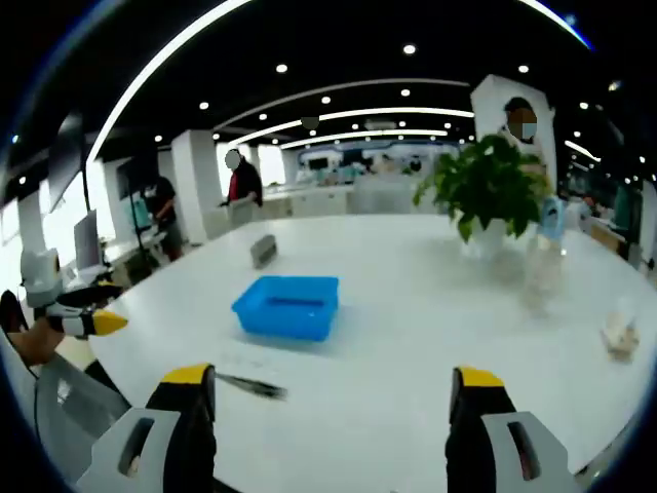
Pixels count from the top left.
- Depth estimate for the point at (258,397), please.
- about 9.1 inches
- What's the as-the-crow-flies distance from the container @ (288,306) to the point at (372,355)? If it isn't there, say 'NOT_FOUND'.
- about 7.8 inches
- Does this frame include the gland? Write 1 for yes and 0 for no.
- 0
